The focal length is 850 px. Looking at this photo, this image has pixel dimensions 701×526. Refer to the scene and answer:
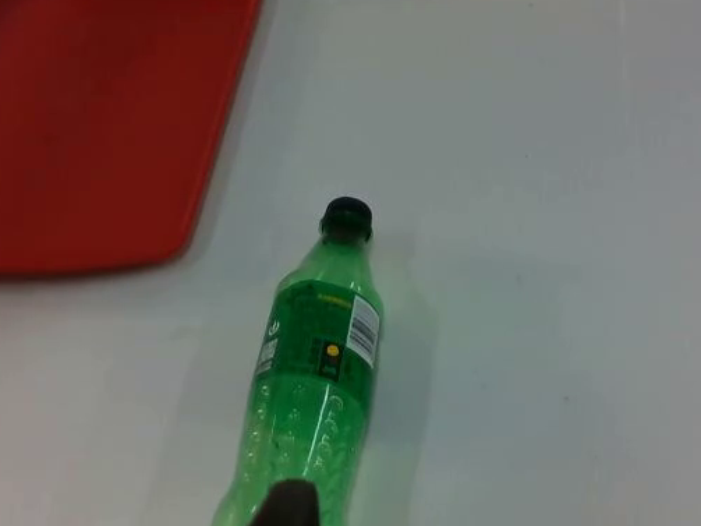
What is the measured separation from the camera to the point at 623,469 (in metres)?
0.42

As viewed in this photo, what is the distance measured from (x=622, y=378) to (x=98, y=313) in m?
0.31

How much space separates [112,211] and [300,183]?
0.13m

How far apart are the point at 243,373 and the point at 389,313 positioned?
9.3 cm

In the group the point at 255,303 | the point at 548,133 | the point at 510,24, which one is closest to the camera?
the point at 255,303

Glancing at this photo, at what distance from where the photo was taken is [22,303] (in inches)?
20.61

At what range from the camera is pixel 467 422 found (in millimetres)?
447

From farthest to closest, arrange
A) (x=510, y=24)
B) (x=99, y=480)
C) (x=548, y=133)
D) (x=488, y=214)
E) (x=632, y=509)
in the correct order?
(x=510, y=24)
(x=548, y=133)
(x=488, y=214)
(x=99, y=480)
(x=632, y=509)

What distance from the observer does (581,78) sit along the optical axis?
64.3cm

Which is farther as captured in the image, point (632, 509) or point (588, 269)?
point (588, 269)

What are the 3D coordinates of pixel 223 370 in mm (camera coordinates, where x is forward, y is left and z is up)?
(480, 72, -61)

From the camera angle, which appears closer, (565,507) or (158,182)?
(565,507)

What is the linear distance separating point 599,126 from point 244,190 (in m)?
0.25

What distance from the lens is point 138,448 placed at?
44.8 cm

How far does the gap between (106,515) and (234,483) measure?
7.8 cm

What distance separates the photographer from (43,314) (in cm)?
51.6

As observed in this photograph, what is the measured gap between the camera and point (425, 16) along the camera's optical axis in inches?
28.07

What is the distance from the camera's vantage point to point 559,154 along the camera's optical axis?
58.7 centimetres

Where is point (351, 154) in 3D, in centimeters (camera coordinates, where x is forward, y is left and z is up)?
(60.0, -0.1, 7.6)

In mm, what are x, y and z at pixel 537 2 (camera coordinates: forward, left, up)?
(716, -154, 215)

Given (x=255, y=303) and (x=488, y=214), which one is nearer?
(x=255, y=303)

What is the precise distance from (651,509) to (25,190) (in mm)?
443

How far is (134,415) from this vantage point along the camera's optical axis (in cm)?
46.3
